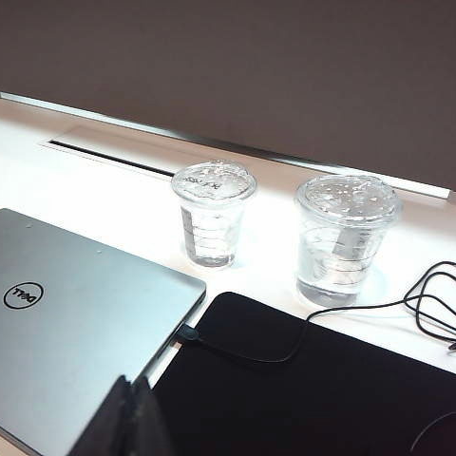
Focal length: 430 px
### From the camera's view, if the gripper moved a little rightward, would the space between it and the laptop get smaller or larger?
larger

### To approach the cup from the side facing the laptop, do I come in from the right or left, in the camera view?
left

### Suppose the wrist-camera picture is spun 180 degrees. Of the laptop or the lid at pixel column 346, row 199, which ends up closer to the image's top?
the laptop

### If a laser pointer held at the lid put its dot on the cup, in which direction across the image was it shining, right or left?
left

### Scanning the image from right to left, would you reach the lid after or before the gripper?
before

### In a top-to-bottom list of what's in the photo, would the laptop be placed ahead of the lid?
no

